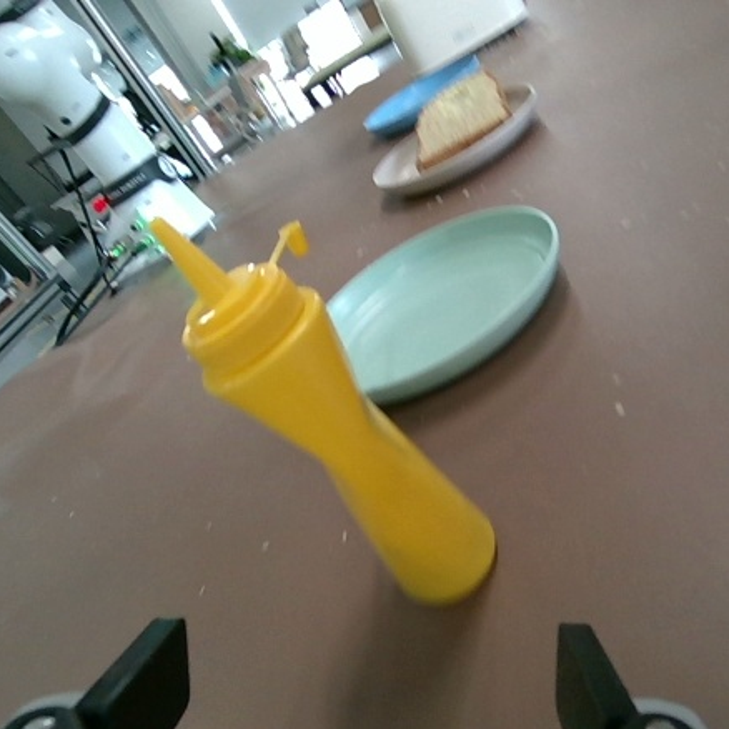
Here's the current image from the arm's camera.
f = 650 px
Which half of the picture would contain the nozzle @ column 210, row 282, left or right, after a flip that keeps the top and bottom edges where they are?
right

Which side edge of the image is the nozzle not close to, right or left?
right

